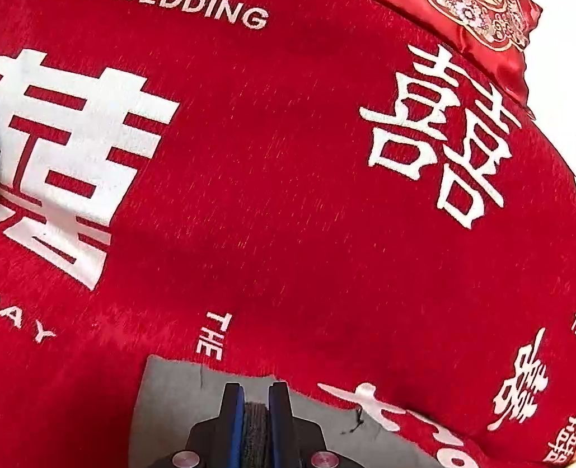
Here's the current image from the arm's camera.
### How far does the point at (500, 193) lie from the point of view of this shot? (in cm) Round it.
46

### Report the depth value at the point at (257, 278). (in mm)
426

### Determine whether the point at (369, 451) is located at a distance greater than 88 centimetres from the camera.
No.

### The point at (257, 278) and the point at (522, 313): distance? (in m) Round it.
0.46

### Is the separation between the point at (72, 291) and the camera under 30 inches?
Yes.

